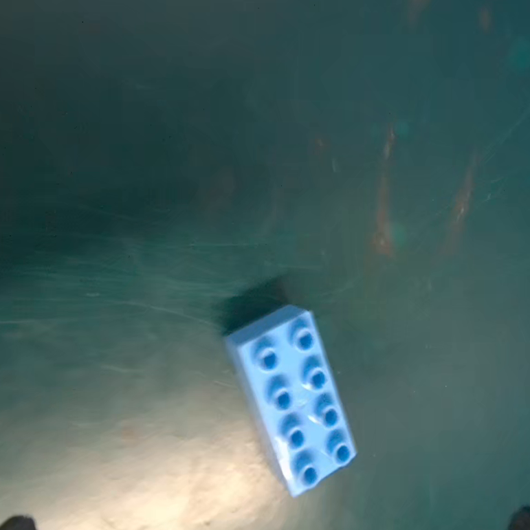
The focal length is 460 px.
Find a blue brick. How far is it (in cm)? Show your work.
Location: (278, 354)
Edge pixels: (264, 317), (325, 478)
Apparent span = √((325 - 264)² + (478 - 317)²) = 172 px
Real span ≈ 6.7 cm
Depth = focal length · real span / apparent span = 460 · 6.7 / 172 = 17.9 cm
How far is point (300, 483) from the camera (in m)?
0.18
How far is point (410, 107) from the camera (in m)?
0.22
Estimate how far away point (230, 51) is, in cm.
18.3
